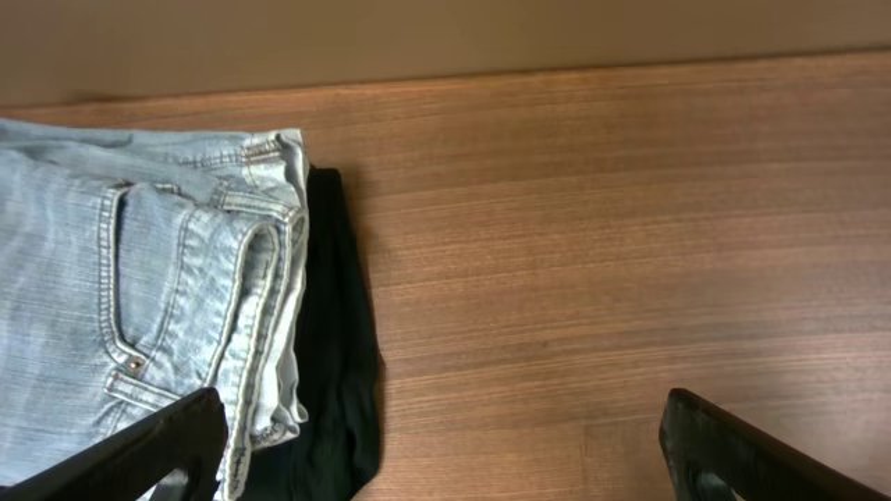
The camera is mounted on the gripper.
How far should you strafe to line up with the cloth at (316, 468)?
(1) right: 80 mm
(2) left: 80 mm
Answer: 2
gripper cam: up or down to line up with the cloth at (316, 468)?
(1) up
(2) down
Answer: 2
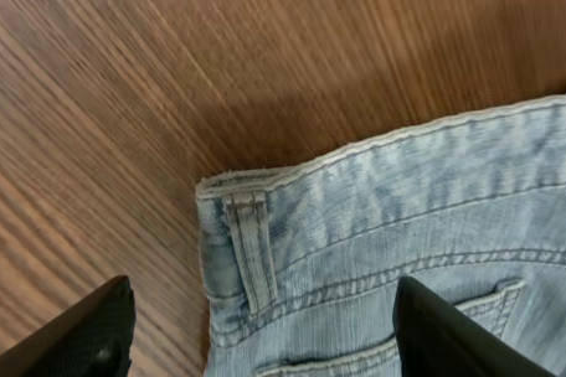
How far should you strafe to line up with the cloth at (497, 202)?
(1) left: 98 mm
(2) right: 98 mm
Answer: 2
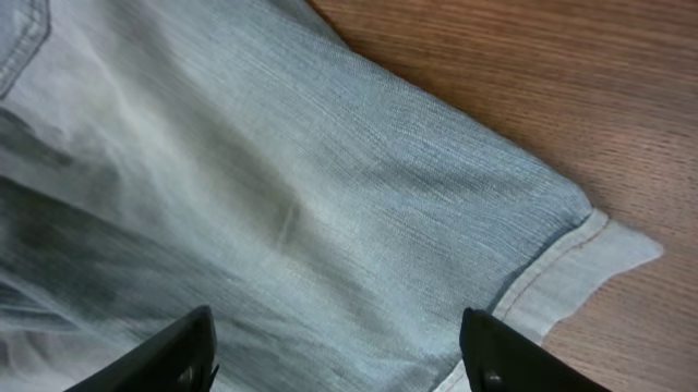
How far should you strafe to line up with the cloth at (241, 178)?
(1) right: 58 mm
(2) left: 58 mm
Answer: 2
